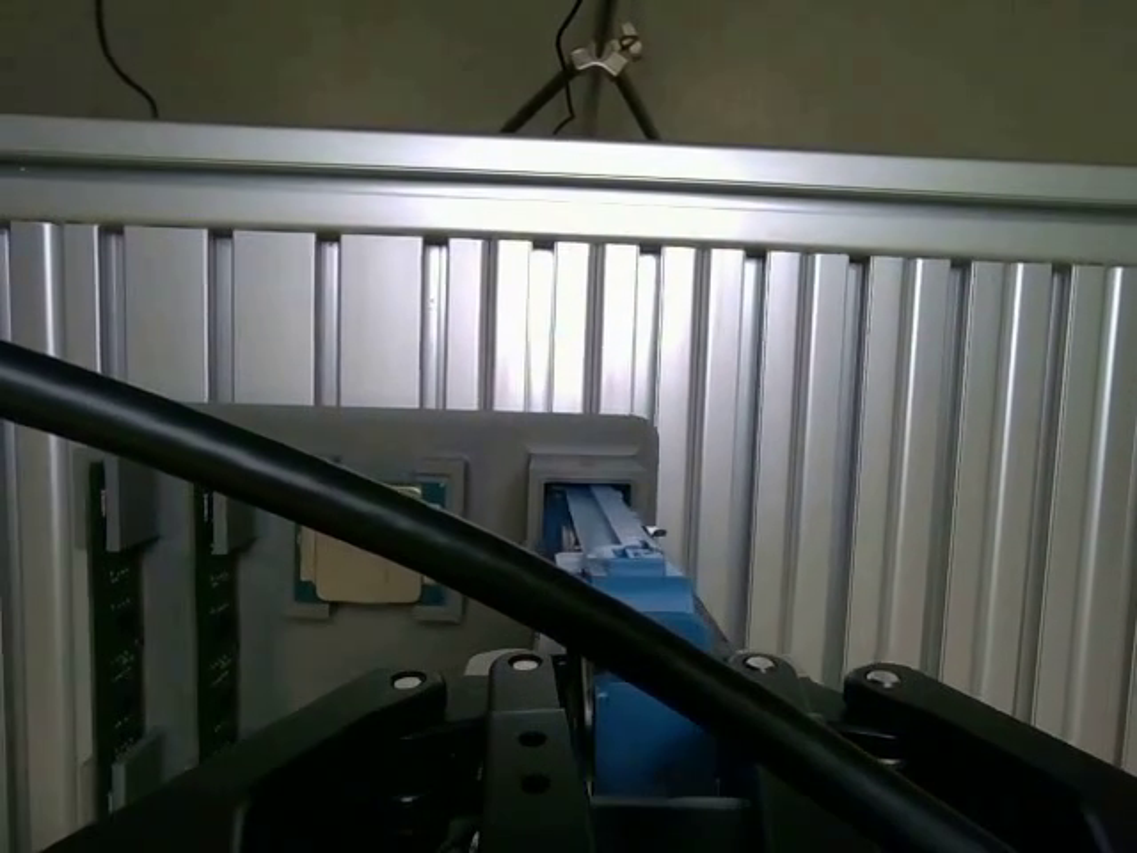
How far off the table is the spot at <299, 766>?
about 7.2 inches
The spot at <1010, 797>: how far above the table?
about 7.3 inches
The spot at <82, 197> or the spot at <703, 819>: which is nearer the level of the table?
the spot at <82, 197>
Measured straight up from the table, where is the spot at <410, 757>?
about 6.6 inches
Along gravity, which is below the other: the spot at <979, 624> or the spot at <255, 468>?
the spot at <979, 624>
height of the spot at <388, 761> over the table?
about 6.7 inches
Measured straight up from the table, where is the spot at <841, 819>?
about 7.7 inches
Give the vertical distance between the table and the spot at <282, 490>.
about 7.6 inches
